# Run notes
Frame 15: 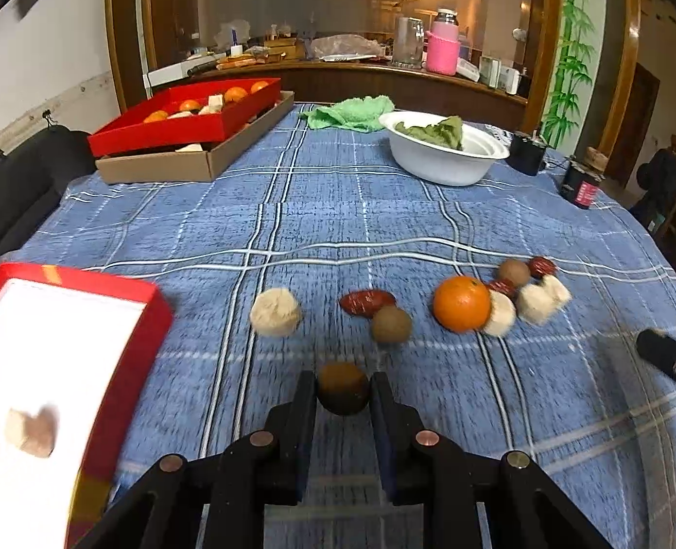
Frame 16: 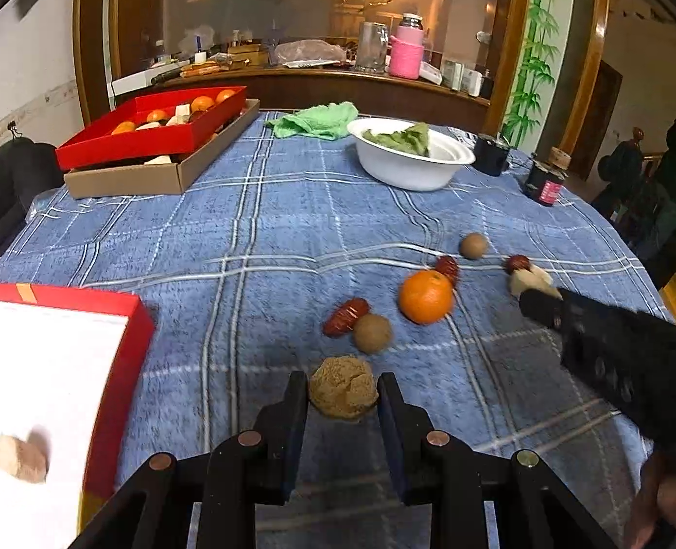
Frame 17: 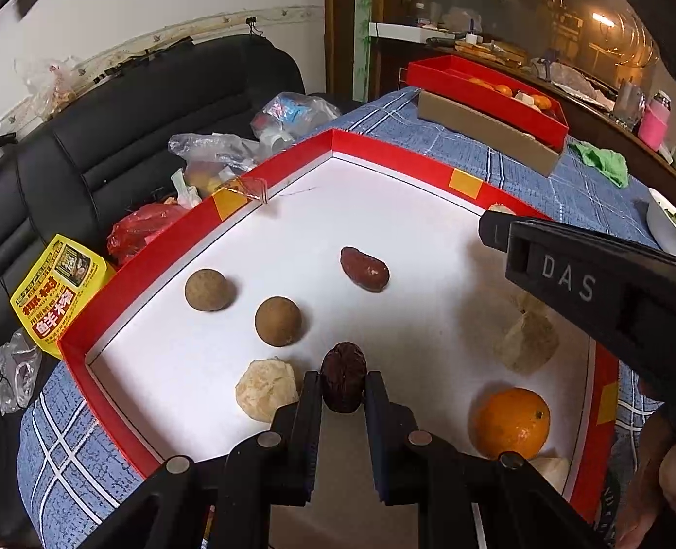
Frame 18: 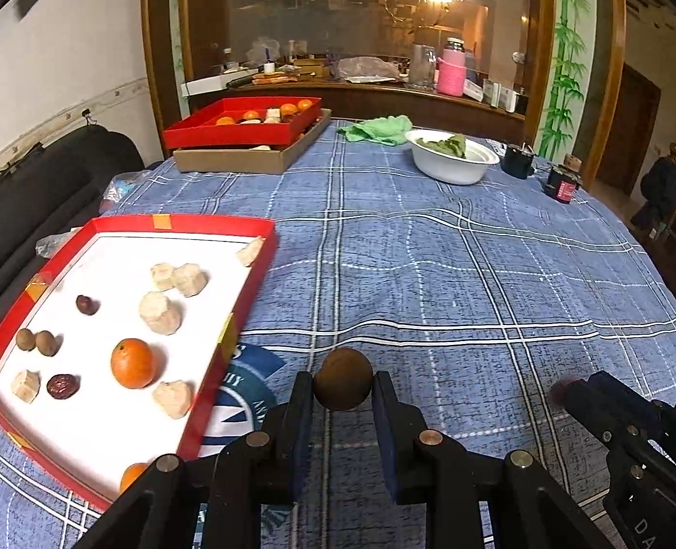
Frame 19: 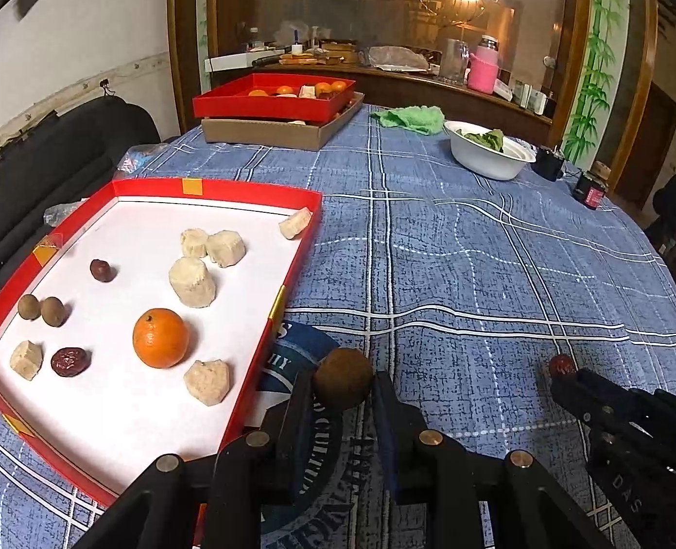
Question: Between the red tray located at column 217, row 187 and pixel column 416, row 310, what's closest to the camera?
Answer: pixel column 416, row 310

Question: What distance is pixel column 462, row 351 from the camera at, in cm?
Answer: 18 cm

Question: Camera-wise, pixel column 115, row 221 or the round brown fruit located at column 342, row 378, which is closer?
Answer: the round brown fruit located at column 342, row 378

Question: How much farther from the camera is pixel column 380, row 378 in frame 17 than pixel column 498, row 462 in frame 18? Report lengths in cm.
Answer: 4 cm

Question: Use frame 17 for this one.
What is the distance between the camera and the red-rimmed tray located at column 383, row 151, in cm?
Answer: 24 cm

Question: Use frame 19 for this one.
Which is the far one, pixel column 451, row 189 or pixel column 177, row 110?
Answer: pixel column 177, row 110

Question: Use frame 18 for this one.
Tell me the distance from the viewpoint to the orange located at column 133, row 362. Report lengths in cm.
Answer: 15 cm

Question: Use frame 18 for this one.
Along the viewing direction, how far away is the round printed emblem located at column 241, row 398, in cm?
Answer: 17 cm

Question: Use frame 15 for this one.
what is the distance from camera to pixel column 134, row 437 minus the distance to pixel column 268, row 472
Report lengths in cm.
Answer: 5 cm

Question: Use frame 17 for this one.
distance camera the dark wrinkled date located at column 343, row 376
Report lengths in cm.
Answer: 11 cm

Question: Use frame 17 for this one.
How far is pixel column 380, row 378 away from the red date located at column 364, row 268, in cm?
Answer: 6 cm

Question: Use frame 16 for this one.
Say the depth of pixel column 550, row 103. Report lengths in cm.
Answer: 66 cm

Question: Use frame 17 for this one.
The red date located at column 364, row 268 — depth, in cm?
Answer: 15 cm

